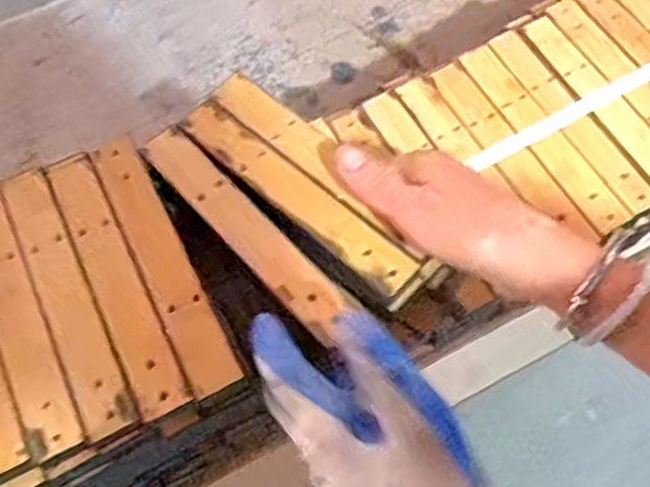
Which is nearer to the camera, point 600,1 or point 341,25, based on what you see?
point 600,1

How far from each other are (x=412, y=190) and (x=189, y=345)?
5.93 inches

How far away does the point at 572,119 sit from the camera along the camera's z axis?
1.709 feet

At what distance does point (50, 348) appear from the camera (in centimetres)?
40.0

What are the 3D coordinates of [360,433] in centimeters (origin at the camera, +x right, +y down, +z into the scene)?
(1.6, 8.8, 32.4)

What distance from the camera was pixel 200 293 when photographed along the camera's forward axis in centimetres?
40.5

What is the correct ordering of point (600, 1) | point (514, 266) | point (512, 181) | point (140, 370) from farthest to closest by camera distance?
point (600, 1) > point (512, 181) > point (140, 370) > point (514, 266)

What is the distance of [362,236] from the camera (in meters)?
0.413

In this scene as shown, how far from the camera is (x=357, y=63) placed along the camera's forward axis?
75.8cm

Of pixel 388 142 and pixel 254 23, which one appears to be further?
pixel 254 23

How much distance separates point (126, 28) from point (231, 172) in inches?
18.19

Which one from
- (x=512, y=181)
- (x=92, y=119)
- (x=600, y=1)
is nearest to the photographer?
(x=512, y=181)

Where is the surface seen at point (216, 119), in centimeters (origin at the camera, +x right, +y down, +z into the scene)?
(-7.0, -8.1, 45.9)

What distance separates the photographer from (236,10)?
2.672 feet

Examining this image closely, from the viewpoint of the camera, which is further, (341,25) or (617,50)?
(341,25)

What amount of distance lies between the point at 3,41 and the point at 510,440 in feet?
3.653

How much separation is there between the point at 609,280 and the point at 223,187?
23.1 centimetres

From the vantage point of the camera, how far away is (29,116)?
784 millimetres

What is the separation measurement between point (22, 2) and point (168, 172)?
1.991 meters

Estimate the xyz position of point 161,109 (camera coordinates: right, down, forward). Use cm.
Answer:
(-17.3, -14.2, 75.1)

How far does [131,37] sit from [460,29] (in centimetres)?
37.2

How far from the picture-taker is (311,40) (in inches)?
30.86

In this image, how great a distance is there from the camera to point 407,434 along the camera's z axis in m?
0.309
